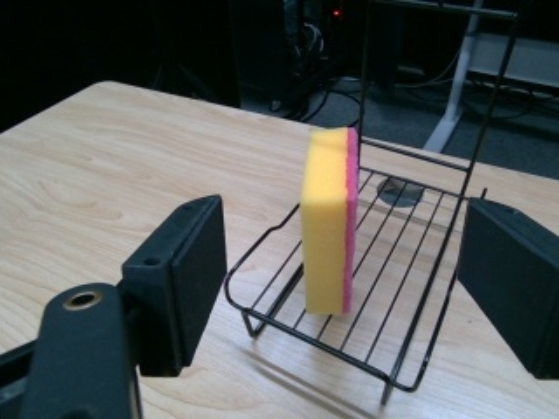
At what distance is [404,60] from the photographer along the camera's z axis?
1917mm

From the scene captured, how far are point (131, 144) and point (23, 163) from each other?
134 mm

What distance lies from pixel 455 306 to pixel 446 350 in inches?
1.57

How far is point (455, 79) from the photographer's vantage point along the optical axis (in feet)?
4.782

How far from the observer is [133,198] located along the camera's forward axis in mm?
439

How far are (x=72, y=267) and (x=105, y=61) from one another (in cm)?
121.1

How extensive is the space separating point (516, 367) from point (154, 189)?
15.24 inches

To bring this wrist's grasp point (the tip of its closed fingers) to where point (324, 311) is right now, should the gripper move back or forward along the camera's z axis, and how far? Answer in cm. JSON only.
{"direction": "forward", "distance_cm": 15.2}

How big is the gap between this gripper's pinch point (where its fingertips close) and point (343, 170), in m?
0.100

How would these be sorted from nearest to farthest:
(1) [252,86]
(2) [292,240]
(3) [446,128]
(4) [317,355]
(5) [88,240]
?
1. (4) [317,355]
2. (2) [292,240]
3. (5) [88,240]
4. (3) [446,128]
5. (1) [252,86]

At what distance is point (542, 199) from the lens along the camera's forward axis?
369 mm

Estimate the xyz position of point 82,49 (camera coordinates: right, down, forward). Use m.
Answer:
(-0.625, -0.513, 1.268)

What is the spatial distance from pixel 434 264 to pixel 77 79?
1313 millimetres

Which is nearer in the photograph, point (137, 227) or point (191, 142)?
point (137, 227)

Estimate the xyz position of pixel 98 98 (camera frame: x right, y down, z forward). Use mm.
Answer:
(-285, -177, 628)

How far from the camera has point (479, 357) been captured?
263mm

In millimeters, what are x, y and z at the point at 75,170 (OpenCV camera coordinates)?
(-249, -48, 490)

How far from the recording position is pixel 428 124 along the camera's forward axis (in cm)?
162.2

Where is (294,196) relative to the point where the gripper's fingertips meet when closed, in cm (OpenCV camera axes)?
(-0.1, -2.1, 30.1)

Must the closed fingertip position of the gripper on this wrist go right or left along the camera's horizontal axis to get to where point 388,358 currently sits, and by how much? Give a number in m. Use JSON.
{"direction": "right", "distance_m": 0.062}

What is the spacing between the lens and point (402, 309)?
0.299 m

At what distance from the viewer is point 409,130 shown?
1608mm

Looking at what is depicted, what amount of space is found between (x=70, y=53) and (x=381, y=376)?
1364 mm

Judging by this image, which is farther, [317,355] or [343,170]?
[317,355]

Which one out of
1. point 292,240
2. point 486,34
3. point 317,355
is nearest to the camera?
point 317,355

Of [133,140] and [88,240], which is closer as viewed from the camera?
[88,240]

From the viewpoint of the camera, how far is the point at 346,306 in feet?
0.842
